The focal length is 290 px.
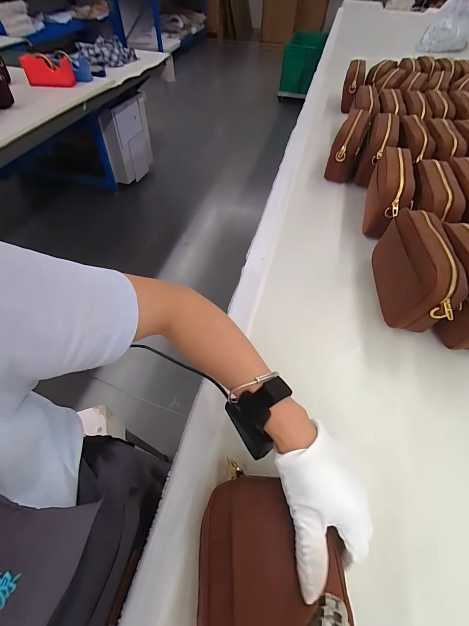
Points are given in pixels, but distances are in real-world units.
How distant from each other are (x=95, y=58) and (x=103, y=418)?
1.786 metres

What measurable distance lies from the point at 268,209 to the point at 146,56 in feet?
5.018

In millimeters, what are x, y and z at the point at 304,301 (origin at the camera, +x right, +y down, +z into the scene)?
(149, -26, 613)

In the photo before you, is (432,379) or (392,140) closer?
(432,379)

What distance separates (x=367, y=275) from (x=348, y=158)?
33.0 cm

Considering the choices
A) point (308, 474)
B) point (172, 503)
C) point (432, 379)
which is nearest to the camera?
point (308, 474)

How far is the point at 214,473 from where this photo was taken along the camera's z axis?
358 mm

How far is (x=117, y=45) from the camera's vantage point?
150.7 cm

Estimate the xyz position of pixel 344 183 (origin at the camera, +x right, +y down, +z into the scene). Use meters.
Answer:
(0.289, -0.338, 0.751)

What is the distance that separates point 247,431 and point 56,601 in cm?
20.6

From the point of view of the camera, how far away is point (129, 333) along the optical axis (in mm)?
272

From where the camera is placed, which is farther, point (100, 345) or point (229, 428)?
point (229, 428)

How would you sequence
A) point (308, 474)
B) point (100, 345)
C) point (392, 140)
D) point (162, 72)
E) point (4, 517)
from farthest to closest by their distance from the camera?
point (162, 72)
point (392, 140)
point (308, 474)
point (100, 345)
point (4, 517)

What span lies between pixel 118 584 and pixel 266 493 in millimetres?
225

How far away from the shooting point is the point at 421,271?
0.408 meters

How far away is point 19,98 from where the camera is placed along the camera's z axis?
1362 millimetres

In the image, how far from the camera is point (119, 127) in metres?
1.629

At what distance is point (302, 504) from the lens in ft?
0.873

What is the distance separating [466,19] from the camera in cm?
153.8

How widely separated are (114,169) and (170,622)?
2109mm

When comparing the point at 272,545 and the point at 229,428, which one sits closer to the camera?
the point at 272,545

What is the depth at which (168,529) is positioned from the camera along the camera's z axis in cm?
32.7

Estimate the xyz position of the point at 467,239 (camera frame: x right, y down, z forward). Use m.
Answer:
(0.359, -0.113, 0.445)
